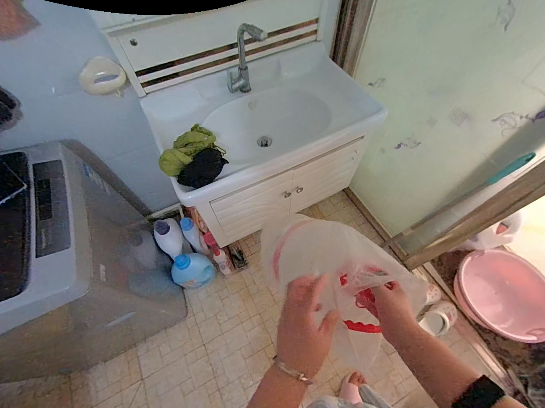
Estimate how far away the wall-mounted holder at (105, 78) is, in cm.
75.8
